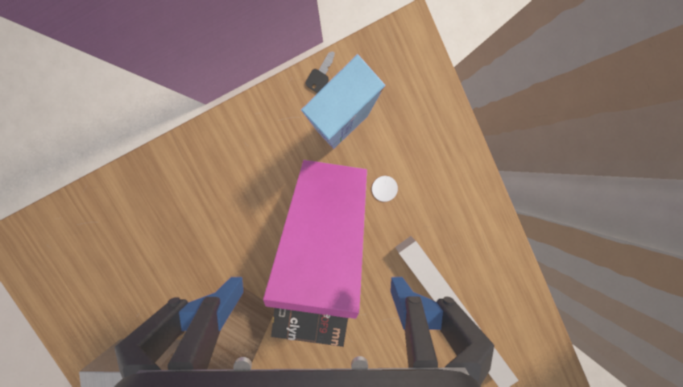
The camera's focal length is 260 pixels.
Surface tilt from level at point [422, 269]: 0°
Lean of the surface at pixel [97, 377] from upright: 90°
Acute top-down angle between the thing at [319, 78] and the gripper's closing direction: 59°
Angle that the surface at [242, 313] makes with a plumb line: 0°
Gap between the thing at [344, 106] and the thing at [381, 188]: 5 cm
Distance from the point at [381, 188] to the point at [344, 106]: 12 cm
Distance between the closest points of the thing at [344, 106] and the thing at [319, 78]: 2 cm
